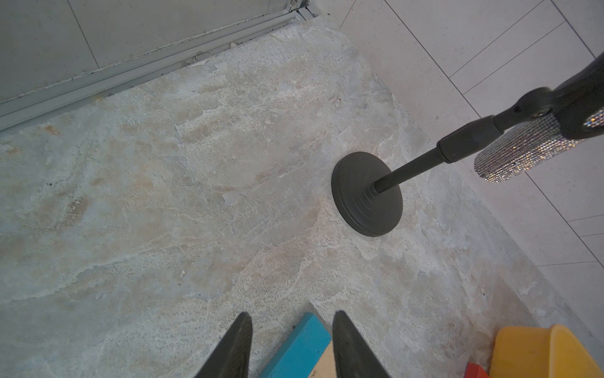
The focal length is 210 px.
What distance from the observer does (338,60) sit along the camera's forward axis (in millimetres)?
361

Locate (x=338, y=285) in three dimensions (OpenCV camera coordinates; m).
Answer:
(0.050, 0.090, 0.234)

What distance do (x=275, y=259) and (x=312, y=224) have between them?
0.06 meters

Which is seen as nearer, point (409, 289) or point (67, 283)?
point (67, 283)

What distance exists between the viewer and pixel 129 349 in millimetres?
152

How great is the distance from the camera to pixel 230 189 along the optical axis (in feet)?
0.71

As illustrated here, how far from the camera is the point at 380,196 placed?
0.28 m

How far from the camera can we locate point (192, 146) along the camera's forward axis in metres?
0.22

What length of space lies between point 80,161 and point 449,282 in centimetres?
44.7

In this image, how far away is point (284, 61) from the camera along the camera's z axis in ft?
1.01

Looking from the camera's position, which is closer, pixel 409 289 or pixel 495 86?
pixel 409 289

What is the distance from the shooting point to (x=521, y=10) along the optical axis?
0.28m

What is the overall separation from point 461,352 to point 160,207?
39.2cm

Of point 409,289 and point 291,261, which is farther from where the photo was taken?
point 409,289

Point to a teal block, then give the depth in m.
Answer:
[304,343], 0.190 m

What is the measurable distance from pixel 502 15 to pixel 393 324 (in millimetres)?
412

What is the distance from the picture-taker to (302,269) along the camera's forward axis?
8.76 inches

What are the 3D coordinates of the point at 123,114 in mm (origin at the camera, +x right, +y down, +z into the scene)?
(-160, -74, 198)
